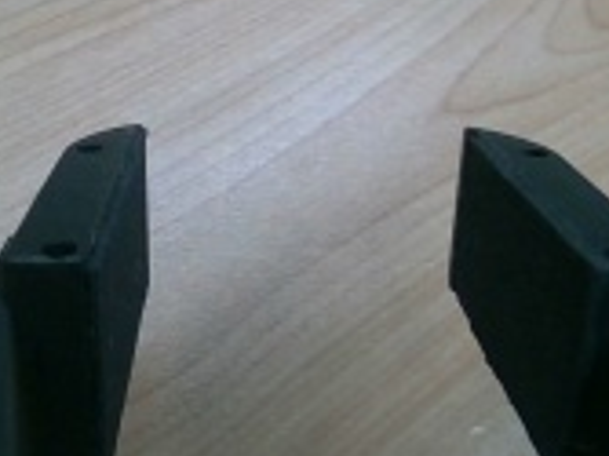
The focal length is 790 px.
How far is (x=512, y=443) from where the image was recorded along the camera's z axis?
127 millimetres

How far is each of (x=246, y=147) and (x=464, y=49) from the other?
0.054 m

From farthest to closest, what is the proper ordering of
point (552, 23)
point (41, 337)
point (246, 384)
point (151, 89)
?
point (552, 23) > point (151, 89) > point (246, 384) > point (41, 337)

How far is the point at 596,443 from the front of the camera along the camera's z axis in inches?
3.12

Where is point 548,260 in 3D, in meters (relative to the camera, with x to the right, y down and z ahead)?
(0.024, 0.003, 0.081)

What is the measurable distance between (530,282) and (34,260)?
50 mm

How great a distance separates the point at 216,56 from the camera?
0.496 ft

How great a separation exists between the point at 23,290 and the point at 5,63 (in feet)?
0.278

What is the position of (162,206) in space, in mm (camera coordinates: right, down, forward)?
(-25, -4, 134)

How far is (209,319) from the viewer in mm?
127

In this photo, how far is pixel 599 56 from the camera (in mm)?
170

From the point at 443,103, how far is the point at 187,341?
6.9cm

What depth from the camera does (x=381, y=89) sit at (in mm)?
155

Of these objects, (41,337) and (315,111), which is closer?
(41,337)

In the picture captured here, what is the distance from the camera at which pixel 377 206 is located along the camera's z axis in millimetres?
142

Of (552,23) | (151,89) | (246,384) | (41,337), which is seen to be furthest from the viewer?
(552,23)

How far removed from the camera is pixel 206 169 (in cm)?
13.9

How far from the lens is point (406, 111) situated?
0.504 ft

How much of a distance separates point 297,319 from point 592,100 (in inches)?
3.13

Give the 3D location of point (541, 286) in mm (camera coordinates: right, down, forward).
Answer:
(23, 6, 82)

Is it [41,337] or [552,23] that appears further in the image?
[552,23]

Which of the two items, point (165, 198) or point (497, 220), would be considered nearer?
point (497, 220)

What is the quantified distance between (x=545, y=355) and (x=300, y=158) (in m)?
0.071
